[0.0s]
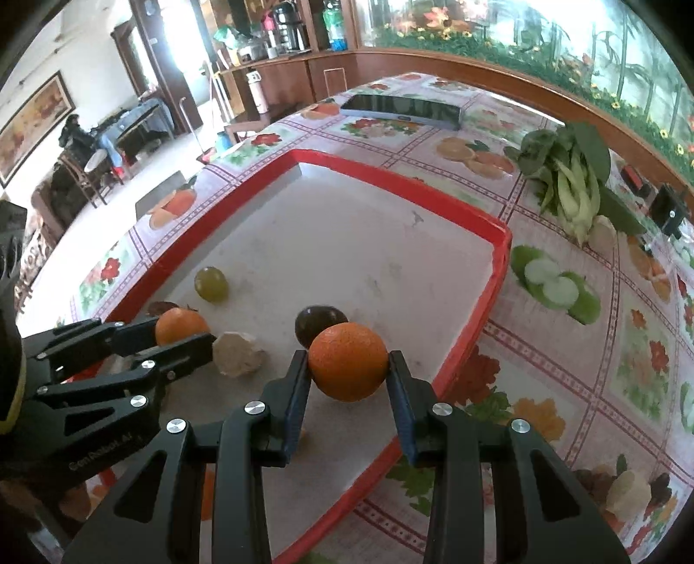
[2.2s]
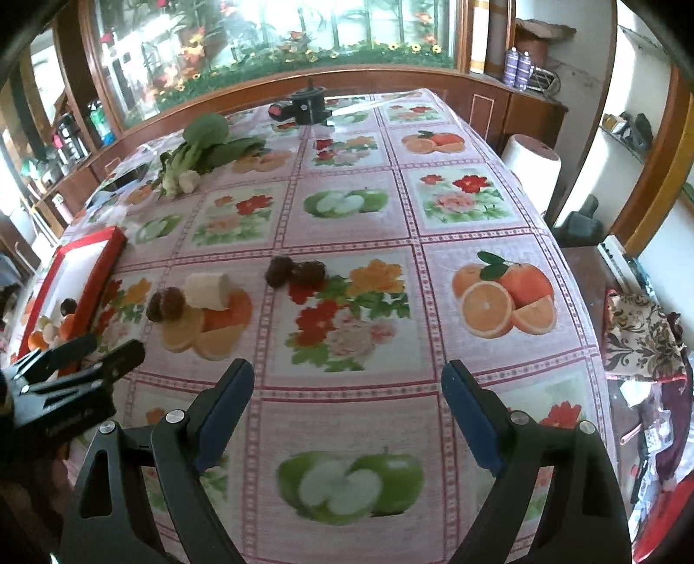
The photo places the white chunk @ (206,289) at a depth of 18 cm.
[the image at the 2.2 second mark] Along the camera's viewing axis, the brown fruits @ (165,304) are 19 cm out.
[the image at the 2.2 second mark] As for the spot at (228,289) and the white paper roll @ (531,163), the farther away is the white paper roll @ (531,163).
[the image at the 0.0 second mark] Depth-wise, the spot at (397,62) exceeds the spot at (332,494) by 74 cm.
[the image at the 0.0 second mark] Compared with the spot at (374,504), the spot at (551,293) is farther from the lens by 4 cm.
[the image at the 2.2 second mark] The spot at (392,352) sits 17 cm from the camera.
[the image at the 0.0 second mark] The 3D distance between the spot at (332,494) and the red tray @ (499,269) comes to 15 cm.
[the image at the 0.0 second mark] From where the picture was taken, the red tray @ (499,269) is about 13 cm away.
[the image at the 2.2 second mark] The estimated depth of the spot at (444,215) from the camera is 23 cm.
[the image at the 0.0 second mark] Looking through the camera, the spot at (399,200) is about 19 cm away.
